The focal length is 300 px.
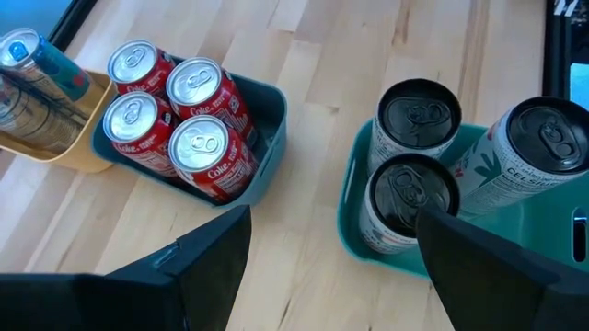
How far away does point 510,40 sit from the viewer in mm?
395

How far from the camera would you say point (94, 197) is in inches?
15.68

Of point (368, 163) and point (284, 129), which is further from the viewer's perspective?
point (284, 129)

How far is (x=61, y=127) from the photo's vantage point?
37.2cm

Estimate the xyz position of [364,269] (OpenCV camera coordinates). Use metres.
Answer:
(0.074, 0.110, 0.323)

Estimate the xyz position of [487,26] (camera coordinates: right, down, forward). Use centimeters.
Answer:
(26.3, -19.7, 40.8)

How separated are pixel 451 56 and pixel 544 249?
0.258 m

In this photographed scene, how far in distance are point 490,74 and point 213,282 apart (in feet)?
1.431

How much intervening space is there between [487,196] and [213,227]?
0.232 meters

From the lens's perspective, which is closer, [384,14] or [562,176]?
[562,176]

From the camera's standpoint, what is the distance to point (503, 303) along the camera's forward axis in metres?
0.064

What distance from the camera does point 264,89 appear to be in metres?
0.326

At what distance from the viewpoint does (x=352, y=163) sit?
0.287m

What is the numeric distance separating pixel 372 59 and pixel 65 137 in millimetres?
420

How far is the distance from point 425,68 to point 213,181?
316mm

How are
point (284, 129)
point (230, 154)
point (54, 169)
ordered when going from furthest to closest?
point (54, 169) → point (284, 129) → point (230, 154)

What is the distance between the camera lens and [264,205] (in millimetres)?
362

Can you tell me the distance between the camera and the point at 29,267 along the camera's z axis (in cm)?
37.6

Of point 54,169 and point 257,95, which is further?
point 54,169

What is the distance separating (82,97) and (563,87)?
1.956ft

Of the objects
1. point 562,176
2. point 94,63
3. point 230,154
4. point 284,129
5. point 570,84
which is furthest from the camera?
point 94,63

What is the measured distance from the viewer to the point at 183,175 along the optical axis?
255 mm

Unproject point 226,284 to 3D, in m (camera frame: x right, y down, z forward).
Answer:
(-0.020, 0.033, 0.084)
